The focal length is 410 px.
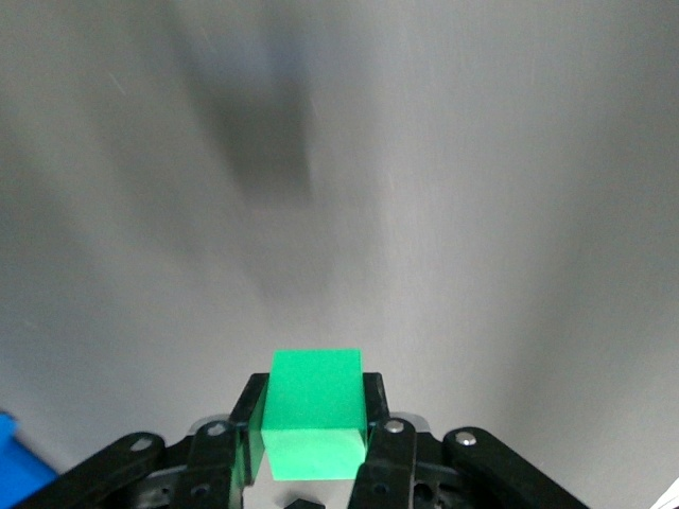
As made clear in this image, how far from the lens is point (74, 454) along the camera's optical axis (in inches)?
14.67

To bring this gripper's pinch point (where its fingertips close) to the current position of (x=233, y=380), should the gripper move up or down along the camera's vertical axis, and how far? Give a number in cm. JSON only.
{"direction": "down", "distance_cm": 3.1}

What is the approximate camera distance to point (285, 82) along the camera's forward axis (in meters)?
0.19

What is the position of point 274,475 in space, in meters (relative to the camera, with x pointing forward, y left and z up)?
(0.142, 0.024, -0.075)

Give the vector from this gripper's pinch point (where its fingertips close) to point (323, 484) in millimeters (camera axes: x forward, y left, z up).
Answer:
(256, 10, -169)

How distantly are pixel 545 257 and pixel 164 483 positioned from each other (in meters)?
0.24

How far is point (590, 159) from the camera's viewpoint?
21.6cm

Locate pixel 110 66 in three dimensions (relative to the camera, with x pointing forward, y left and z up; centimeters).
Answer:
(18.3, 10.4, 8.7)

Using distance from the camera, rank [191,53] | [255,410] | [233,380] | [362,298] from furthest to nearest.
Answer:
[233,380] > [362,298] > [191,53] > [255,410]

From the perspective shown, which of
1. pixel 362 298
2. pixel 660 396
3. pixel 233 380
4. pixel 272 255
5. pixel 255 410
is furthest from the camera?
pixel 660 396

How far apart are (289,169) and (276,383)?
11.6cm

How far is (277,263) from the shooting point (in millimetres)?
252

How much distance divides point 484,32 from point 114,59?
0.540 ft

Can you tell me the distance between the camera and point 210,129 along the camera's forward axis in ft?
0.66

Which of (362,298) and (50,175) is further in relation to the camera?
(362,298)

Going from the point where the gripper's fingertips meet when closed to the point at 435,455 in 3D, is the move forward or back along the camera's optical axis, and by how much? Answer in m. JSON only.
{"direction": "back", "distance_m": 0.053}

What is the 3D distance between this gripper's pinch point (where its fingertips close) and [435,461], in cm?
6.6

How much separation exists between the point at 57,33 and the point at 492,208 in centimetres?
22.6

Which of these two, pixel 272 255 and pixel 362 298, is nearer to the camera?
pixel 272 255

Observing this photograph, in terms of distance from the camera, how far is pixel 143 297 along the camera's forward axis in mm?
265

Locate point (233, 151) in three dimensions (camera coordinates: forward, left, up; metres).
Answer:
(0.209, 0.055, 0.055)

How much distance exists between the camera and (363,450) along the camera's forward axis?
0.435ft

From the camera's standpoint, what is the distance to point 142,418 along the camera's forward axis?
1.128 feet

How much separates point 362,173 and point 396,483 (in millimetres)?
160

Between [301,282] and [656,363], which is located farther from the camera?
[656,363]

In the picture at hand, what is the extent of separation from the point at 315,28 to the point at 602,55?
0.429 feet

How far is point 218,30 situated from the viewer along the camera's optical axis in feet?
0.58
